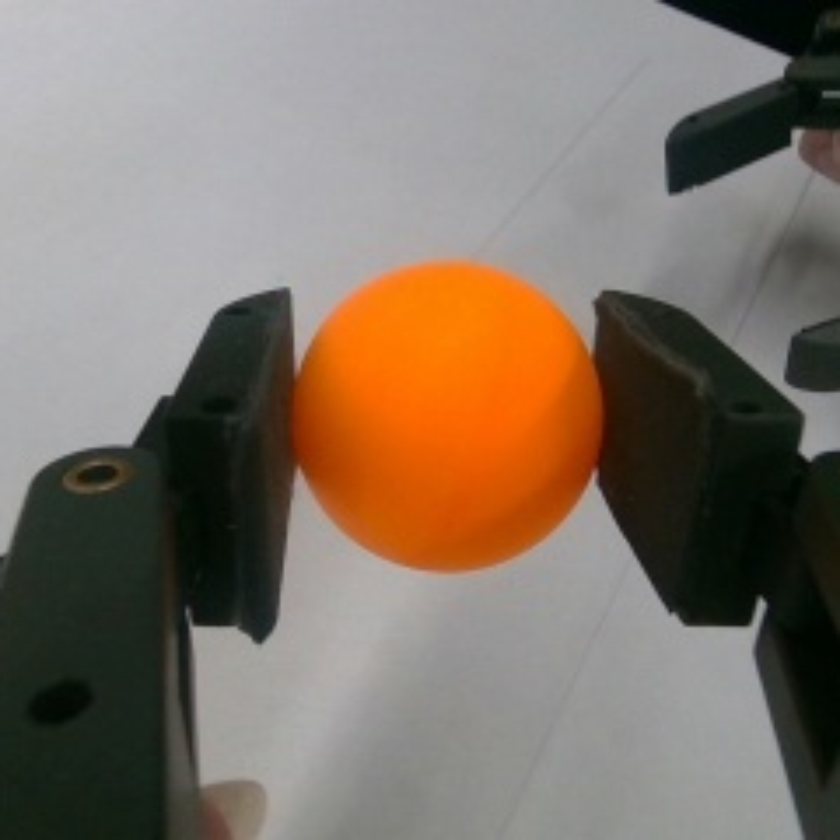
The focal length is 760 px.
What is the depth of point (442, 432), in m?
0.09
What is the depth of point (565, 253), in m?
0.28
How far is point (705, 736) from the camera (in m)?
0.19
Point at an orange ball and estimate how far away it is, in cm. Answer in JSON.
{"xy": [449, 393], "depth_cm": 9.1}
